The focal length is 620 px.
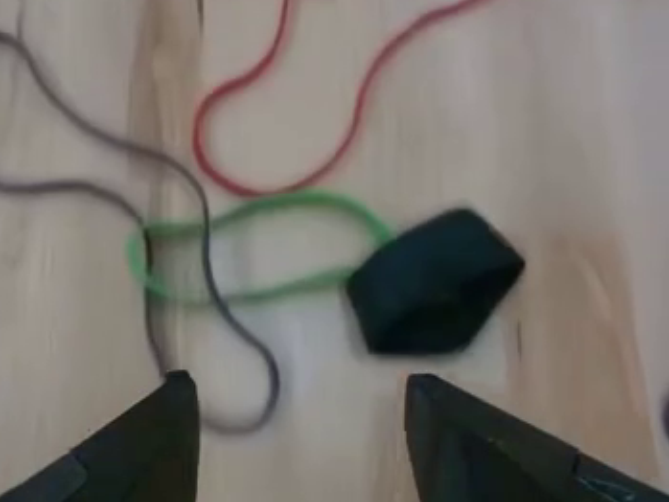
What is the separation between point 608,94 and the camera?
22.2 centimetres

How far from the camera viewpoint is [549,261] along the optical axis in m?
0.201

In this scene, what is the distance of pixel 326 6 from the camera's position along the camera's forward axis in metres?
0.207

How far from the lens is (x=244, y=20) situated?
199 millimetres

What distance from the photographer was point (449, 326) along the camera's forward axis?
0.176 meters

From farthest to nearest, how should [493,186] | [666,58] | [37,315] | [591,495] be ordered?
1. [666,58]
2. [493,186]
3. [37,315]
4. [591,495]

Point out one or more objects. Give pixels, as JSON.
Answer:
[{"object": "wide black band", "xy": [436, 282]}, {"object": "green band", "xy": [253, 250]}]

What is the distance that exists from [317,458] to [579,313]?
3.62 inches

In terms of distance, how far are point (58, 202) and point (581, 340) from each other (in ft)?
0.524

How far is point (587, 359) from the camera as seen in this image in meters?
0.195

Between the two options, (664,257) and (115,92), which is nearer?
(115,92)

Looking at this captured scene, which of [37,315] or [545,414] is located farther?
[545,414]

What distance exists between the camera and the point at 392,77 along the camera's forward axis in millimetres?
206

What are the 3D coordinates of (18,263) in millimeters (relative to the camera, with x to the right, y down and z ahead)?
(-88, 3, 163)

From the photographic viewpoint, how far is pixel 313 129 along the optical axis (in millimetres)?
194

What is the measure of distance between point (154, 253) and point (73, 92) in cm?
5.6

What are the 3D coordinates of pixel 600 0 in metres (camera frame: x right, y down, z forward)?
(0.090, -0.085, 0.232)

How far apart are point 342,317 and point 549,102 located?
0.332ft
